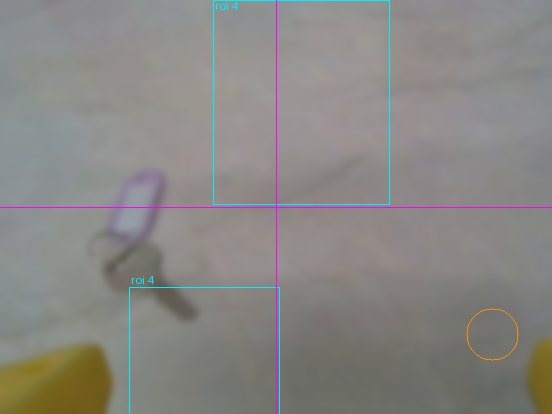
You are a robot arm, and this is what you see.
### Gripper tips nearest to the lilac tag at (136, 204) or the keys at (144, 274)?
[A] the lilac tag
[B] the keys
B

